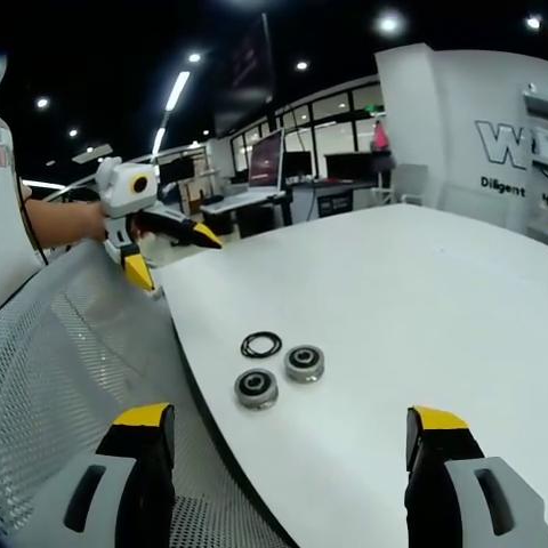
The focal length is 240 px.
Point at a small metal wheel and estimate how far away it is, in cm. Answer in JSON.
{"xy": [304, 360], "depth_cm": 24.2}
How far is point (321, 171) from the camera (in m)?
3.614
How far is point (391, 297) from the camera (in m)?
0.363
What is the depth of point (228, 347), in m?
0.296
